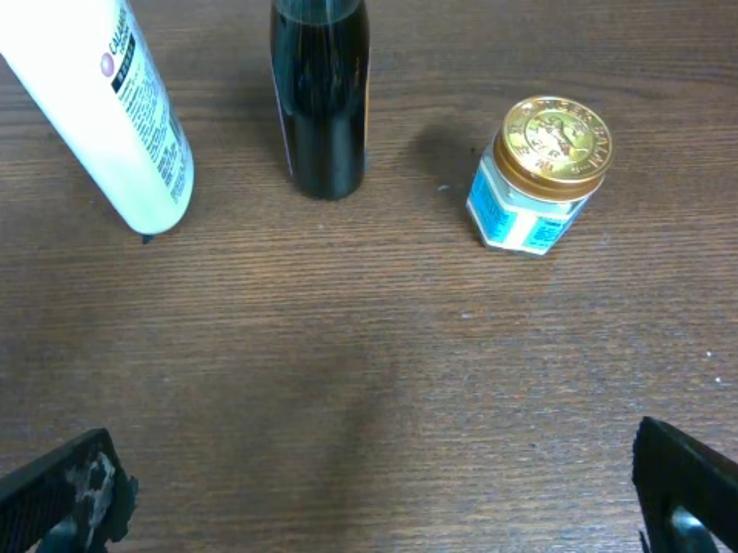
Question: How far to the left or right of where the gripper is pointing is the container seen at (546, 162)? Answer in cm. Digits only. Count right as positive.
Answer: +6.2

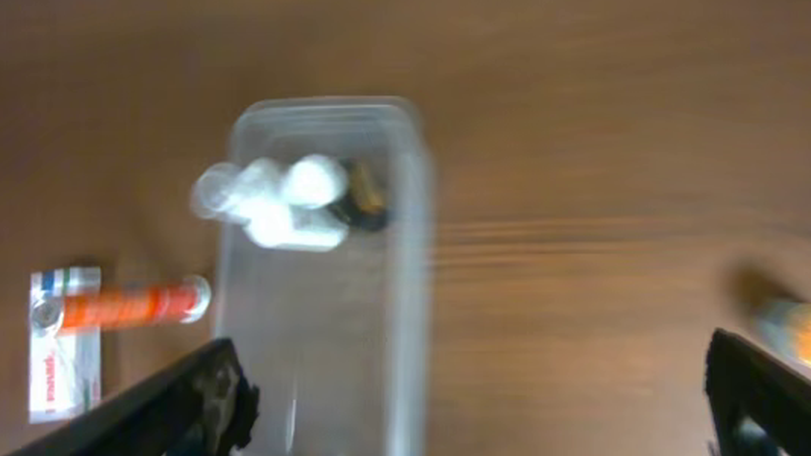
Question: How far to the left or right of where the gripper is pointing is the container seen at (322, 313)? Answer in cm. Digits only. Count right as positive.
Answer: -11.4

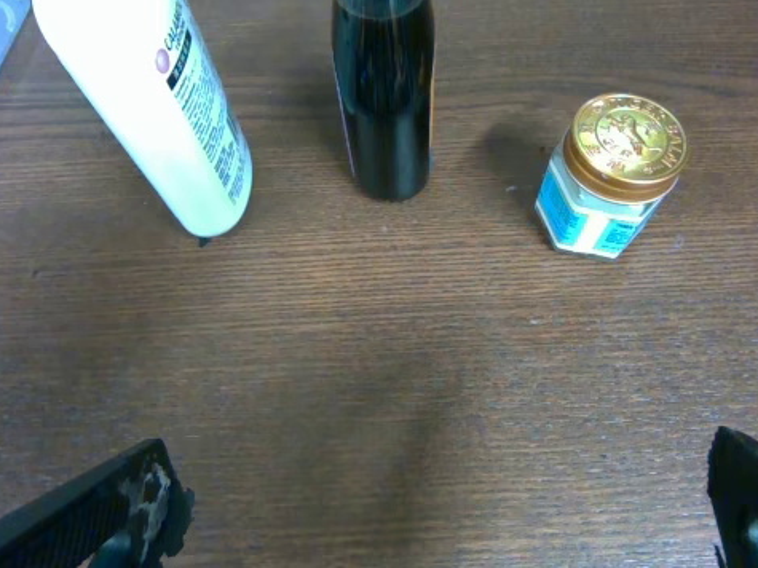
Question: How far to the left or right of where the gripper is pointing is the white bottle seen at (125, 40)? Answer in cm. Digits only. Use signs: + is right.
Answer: -7.4

